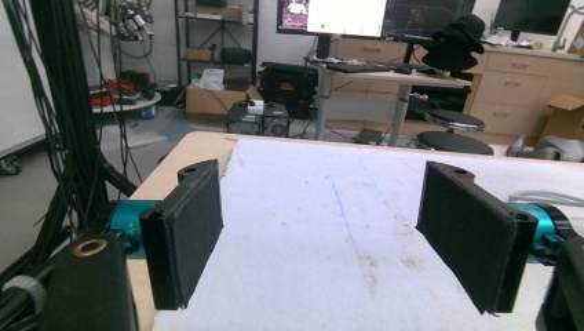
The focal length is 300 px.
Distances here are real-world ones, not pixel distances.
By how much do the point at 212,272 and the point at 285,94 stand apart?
2.757 meters

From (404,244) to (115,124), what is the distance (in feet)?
8.687

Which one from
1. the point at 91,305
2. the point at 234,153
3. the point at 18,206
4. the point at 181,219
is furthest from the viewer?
the point at 18,206

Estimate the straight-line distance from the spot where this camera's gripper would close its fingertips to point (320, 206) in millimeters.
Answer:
208

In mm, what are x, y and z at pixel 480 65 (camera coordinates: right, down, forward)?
(1670, -888, 2636)

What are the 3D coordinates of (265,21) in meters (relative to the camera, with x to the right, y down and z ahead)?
(-0.269, -1.440, 2.980)

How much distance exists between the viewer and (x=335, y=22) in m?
1.674

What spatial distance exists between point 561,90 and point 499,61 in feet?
2.185

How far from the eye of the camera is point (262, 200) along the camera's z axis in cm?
31.8

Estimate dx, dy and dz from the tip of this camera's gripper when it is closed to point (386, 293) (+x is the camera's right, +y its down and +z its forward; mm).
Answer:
(59, 85, 103)

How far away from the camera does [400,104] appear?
2065mm

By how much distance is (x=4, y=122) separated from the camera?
65.57 inches

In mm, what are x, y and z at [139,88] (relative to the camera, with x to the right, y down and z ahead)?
(-1376, -691, 2687)

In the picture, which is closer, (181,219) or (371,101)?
(181,219)

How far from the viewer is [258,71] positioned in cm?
310.0

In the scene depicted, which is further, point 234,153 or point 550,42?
point 550,42

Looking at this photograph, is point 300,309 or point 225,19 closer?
point 300,309

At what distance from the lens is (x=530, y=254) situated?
0.229 feet

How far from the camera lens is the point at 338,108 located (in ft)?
6.731

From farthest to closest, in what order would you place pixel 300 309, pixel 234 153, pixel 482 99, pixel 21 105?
pixel 482 99 > pixel 21 105 > pixel 234 153 > pixel 300 309

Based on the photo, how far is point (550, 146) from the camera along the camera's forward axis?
219.3cm

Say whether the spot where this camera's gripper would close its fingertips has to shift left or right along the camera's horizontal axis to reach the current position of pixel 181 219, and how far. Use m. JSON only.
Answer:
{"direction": "left", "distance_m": 0.036}

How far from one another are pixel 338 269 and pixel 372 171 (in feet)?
0.672

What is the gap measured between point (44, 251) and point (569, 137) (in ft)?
11.768

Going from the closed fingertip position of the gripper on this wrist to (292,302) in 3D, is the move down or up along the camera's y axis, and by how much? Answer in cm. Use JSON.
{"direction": "down", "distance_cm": 8.6}

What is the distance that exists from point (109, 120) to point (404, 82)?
2.238 m

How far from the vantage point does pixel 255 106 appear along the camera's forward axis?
5.634ft
